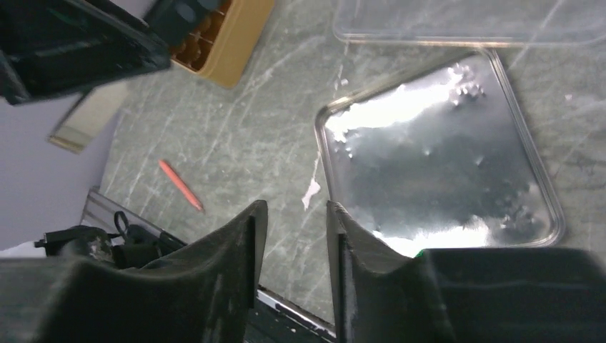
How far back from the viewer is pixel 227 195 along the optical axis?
0.425m

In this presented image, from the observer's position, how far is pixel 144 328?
4.7cm

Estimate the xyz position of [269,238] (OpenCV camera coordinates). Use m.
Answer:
(-0.048, 0.082, 0.375)

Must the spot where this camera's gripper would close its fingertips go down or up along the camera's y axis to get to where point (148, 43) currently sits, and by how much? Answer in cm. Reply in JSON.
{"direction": "up", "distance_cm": 9.7}

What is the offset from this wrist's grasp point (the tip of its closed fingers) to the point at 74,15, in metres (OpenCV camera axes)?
(-0.120, -0.102, 0.016)

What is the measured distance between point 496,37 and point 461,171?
0.407 feet

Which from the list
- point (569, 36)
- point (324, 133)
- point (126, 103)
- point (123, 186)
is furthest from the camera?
point (126, 103)

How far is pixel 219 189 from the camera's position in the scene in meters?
0.437

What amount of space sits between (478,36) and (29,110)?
69.4 cm

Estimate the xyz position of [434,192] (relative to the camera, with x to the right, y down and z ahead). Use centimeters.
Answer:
(11.4, 2.0, 28.0)

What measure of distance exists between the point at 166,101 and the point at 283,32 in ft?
0.863

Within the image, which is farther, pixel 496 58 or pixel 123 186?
pixel 123 186

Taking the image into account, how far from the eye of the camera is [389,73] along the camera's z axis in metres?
0.324

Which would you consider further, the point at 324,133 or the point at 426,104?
the point at 324,133

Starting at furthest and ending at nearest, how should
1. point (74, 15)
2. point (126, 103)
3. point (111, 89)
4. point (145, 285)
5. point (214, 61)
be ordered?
1. point (126, 103)
2. point (214, 61)
3. point (111, 89)
4. point (74, 15)
5. point (145, 285)

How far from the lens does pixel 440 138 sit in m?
0.285

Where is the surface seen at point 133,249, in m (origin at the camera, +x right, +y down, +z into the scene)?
(-0.248, 0.113, 0.437)

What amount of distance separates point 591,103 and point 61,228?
83.4 centimetres

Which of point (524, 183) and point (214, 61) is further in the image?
point (214, 61)

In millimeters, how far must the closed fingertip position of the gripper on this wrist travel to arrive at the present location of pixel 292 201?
217

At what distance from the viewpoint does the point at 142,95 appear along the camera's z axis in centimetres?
59.9

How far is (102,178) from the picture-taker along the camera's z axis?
25.98 inches

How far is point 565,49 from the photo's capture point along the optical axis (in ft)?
0.802

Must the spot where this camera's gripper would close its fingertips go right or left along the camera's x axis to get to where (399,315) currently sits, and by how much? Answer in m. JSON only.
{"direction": "right", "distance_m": 0.019}

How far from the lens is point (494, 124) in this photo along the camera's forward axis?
263 millimetres

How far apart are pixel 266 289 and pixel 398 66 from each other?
29.0cm

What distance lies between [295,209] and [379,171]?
0.355 feet
